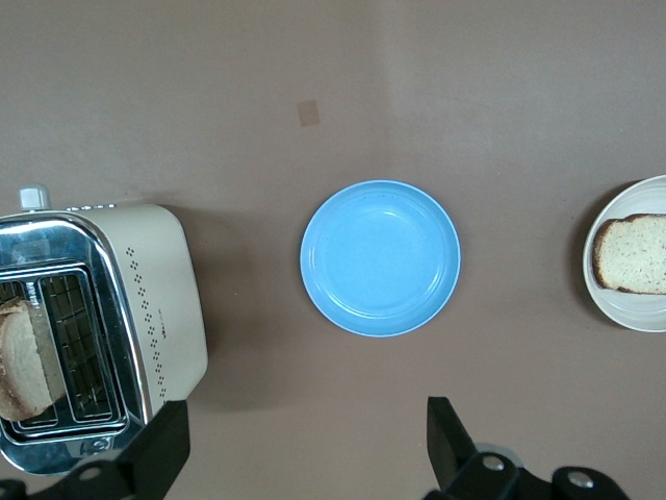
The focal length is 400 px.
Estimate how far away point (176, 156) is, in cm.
50.8
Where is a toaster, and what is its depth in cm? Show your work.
Location: (105, 270)
Opposite edges: (103, 205), (103, 451)
Size in the image = 451 - 205 = 246 px
True size ≈ 23.5 cm
Depth = focal length * true size / size in the image = 400 * 23.5 / 246 = 38.2 cm
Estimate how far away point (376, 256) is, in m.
0.52
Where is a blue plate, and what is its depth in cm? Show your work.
Location: (380, 249)
Opposite edges: (300, 258), (460, 258)
Size in the image = 460 - 300 = 160 px
True size ≈ 20.0 cm
Depth = focal length * true size / size in the image = 400 * 20.0 / 160 = 50.0 cm
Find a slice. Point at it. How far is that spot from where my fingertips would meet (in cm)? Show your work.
Where the fingertips would meet: pixel (311, 406), depth ≈ 16.4 cm
Slice: pixel (630, 245), depth ≈ 49.9 cm
Ahead = object depth - fingertip depth = 49.9 - 16.4 = 33.5 cm
Right of the fingertips ≈ 37.7 cm
Down from the fingertips ≈ -7.4 cm
Total distance = sqrt(ahead^2 + right^2 + down^2) = sqrt(33.5^2 + 37.7^2 + (-7.4)^2) = 51.0 cm
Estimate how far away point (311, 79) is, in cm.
48.9
